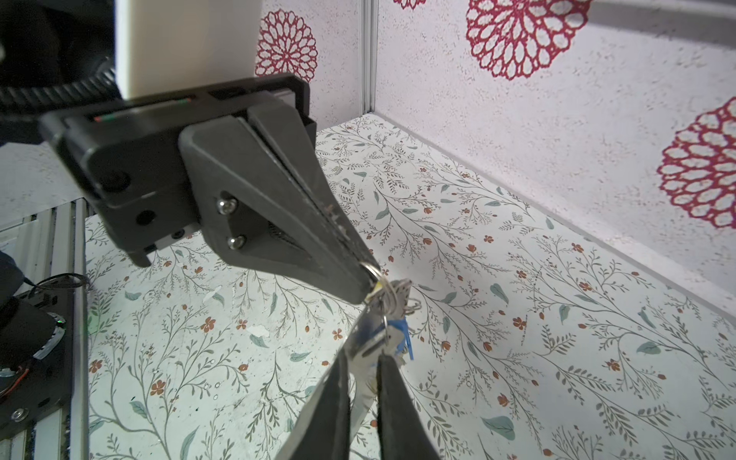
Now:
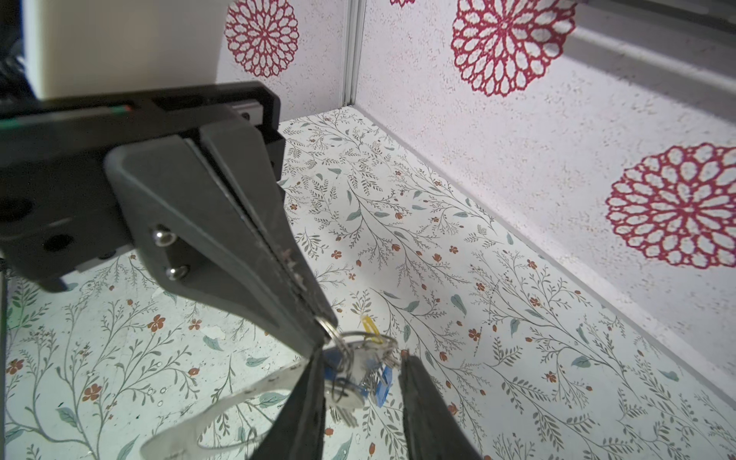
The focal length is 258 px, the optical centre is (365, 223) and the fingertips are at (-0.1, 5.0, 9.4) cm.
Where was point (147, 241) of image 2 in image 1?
[212, 212]
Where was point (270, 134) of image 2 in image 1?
[301, 117]
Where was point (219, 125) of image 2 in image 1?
[262, 106]
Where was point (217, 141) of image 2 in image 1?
[262, 118]
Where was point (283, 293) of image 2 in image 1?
[330, 241]
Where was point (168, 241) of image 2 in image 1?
[229, 209]
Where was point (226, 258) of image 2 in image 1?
[279, 214]
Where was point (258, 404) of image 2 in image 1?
[304, 397]
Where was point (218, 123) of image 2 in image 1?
[261, 104]
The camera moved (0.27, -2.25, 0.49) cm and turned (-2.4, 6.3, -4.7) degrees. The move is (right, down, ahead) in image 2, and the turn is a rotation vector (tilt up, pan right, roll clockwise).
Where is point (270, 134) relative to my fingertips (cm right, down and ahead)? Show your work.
In image 1: (301, 117)
Lens distortion: small
Corrected for the turn = (301, 117) rotated by (2.4, -6.3, 4.7) degrees = (278, 94)
Disparity in y = 94 − 134 = -40 px
Pixels from centre = 94 − 223 = -129 px
Depth = (focal length × move down − pixels from centre × move ahead) ÷ disparity = (258 × (-2.25) − (-129) × 0.49) ÷ (-40) = (-580.5 − (-63.21)) ÷ (-40) = -517.29 ÷ (-40) = 12.9 cm
Right of the camera ≈ -4.8 cm
Down from the camera ≈ -4.2 cm
Offset = (right, down, depth) − fingertips = (-4.8, -4.2, 12.9) − (-0.1, 5.0, 9.4) = (-4.7, -9.2, 3.5) cm
Between the fingers? no
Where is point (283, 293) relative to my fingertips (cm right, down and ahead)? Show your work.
In image 1: (330, 241)
Lens distortion: small
Corrected for the turn = (330, 241) rotated by (2.4, -6.3, 4.7) degrees = (300, 226)
Disparity in y = 226 − 293 = -67 px
Pixels from centre = 226 − 223 = 3 px
Depth = (focal length × move down − pixels from centre × move ahead) ÷ disparity = (258 × (-2.25) − 3 × 0.49) ÷ (-67) = (-580.5 − 1.47) ÷ (-67) = -581.97 ÷ (-67) = 8.7 cm
Right of the camera ≈ -2.8 cm
Down from the camera ≈ 2.2 cm
Offset = (right, down, depth) − fingertips = (-2.8, 2.2, 8.7) − (-0.1, 5.0, 9.4) = (-2.7, -2.8, -0.7) cm
Between the fingers? no
